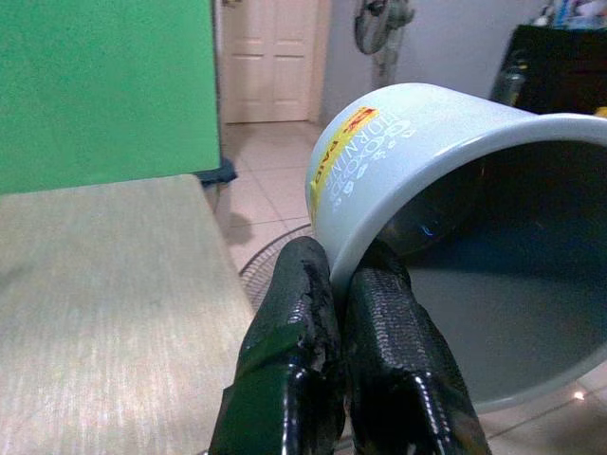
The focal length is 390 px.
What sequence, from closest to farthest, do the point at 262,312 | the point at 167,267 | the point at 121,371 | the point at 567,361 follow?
the point at 262,312 → the point at 567,361 → the point at 121,371 → the point at 167,267

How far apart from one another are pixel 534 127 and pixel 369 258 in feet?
0.129

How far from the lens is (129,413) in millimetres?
228

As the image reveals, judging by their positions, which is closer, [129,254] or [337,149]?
[337,149]

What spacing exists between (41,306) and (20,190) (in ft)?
0.741

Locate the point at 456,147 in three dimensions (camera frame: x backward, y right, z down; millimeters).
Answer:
(-72, 29, -14)

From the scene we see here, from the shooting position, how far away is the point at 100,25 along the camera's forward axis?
0.391 meters

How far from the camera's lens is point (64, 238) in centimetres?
36.6

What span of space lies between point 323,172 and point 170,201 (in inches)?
13.95

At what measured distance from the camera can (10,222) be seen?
38.4 centimetres

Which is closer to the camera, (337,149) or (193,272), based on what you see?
(337,149)

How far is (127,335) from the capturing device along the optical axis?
275 mm

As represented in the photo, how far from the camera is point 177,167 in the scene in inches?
19.74

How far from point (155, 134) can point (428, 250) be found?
16.19 inches

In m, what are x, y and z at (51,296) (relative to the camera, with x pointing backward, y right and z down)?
(-0.303, -0.200, 0.057)

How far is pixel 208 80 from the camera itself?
45.6 centimetres

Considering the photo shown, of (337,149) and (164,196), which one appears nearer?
(337,149)

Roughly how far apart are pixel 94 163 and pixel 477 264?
0.463 m

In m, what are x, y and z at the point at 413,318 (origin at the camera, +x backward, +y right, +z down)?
(-0.064, 0.018, 0.016)

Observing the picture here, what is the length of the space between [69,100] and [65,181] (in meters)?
0.100

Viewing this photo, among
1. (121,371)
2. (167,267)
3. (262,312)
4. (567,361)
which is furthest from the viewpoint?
(167,267)

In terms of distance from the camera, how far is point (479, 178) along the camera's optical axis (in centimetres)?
14.2

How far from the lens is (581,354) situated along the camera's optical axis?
0.300ft
